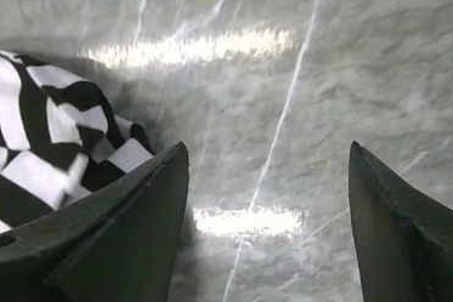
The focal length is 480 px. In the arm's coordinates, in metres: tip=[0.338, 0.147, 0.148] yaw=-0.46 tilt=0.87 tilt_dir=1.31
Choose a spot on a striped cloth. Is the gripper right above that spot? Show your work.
Striped cloth: at (1, 137)
Spot straight below the gripper: (330, 123)
Gap right in the image ≈ -0.218 m
Gap up in the image ≈ -0.013 m
Image right, in the arm's axes = (cos(yaw), sin(yaw)) = (cos(-0.46), sin(-0.46)) = (0.896, -0.444)
Image up, in the arm's axes = (-sin(yaw), cos(yaw)) = (0.444, 0.896)
Move = gap right × image right + gap up × image up = -0.218 × (0.896, -0.444) + (-0.013) × (0.444, 0.896) = (-0.201, 0.085) m
New position = tip + move = (0.338, 0.147) + (-0.201, 0.085) = (0.137, 0.232) m
Length of the move = √((-0.201)² + 0.085²) = 0.218 m
Lined up (within 0.02 m)? 0.218 ≥ 0.02, so no
